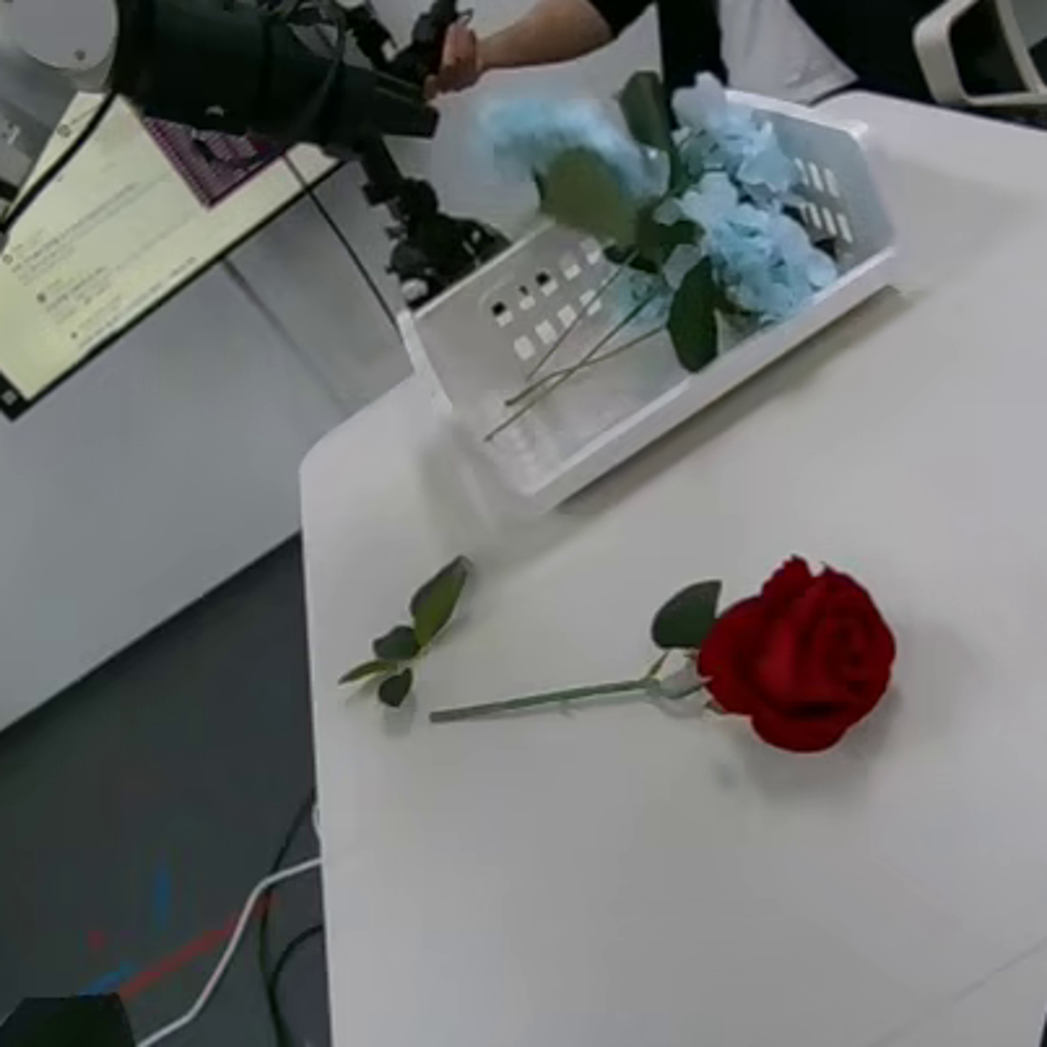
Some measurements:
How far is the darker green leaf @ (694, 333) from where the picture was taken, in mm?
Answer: 714
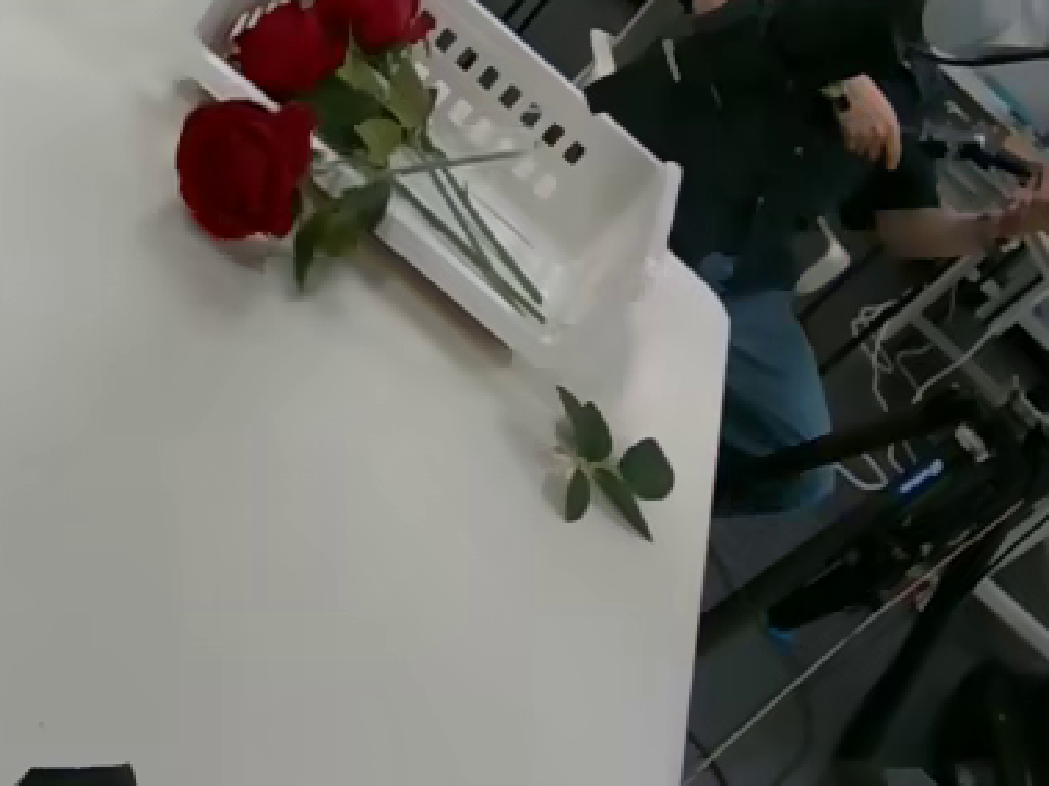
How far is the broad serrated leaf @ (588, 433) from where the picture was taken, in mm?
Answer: 751
